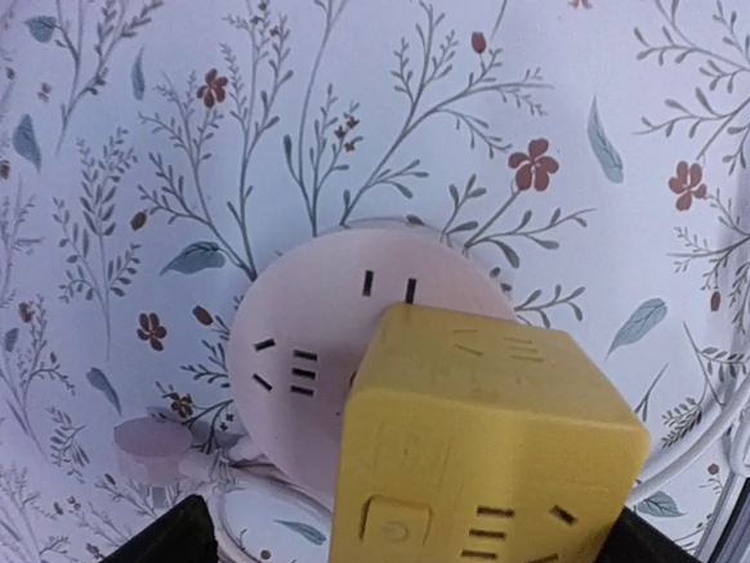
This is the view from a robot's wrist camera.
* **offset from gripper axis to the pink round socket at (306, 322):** 2.9 cm to the left / 2.5 cm up.
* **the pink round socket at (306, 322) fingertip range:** 6.8 cm.
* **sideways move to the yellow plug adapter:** 1.7 cm to the right.
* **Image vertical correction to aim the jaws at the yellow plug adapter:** Up.
